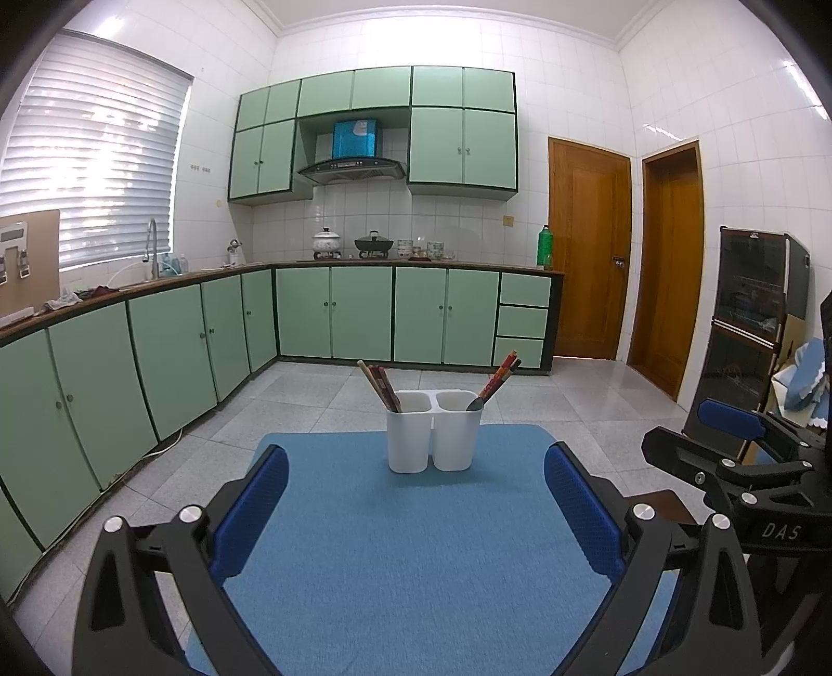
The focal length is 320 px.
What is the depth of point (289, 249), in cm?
263.2
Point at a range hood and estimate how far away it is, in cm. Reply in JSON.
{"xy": [342, 170], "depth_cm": 202.0}
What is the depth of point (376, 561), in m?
0.33
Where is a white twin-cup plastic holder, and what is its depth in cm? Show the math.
Location: (434, 423)
Endpoints: (387, 431), (478, 430)
Span in the image = sqrt((478 - 387)^2 + (431 - 430)^2) = 91 px
True span: about 14.2 cm
Distance from the camera = focal length * true span / span in the image = 320 * 14.2 / 91 = 49.9 cm
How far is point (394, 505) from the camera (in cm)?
42.7
